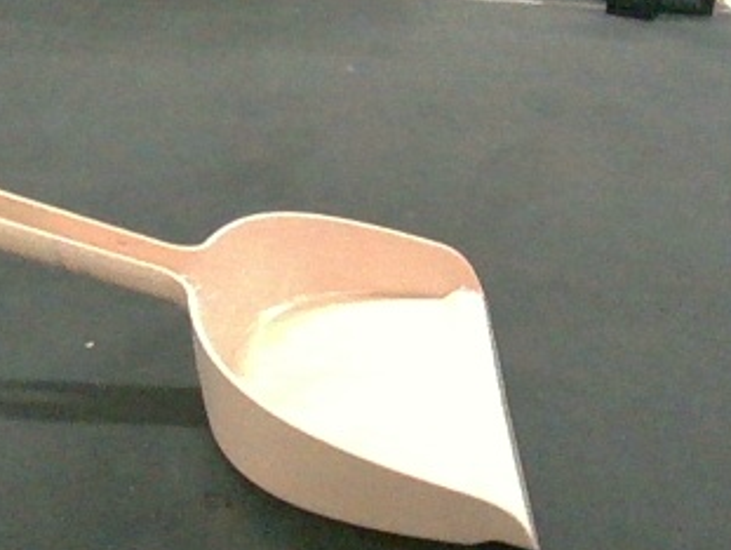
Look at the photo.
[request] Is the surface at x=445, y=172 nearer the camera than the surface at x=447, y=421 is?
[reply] nope
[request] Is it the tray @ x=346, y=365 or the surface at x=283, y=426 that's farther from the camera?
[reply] tray @ x=346, y=365
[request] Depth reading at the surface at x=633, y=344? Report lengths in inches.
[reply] 22.5
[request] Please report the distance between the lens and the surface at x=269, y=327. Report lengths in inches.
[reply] 21.3
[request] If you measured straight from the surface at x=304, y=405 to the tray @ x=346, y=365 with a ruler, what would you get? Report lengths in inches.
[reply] 1.9
